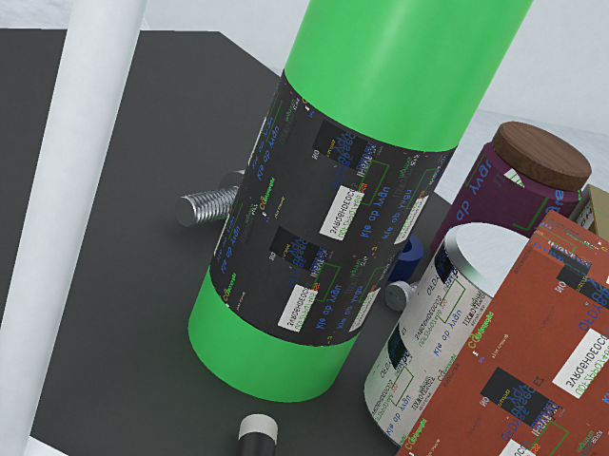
The actual distance between the spot at pixel x=484, y=360 and the bolt @ x=399, y=294 is close to 244 mm.
Relative to the spot at pixel x=603, y=337, the spot at pixel x=458, y=124 is further back by 95 mm.
Seen from the camera, the bolt @ x=399, y=294 lies at a depth of 516 mm.
The straight-line distance between the spot at pixel x=205, y=9 and the spot at pixel x=486, y=363 is 2826 mm.
Straight-line distance, the spot at pixel x=458, y=124 to the spot at pixel x=603, y=337: 126 mm.
Looking through the camera, the spot at pixel x=484, y=360 is about 273 mm away.
Measured in 3D, the distance from the spot at pixel x=258, y=322 to the spot at pixel x=468, y=0 is 178 mm.
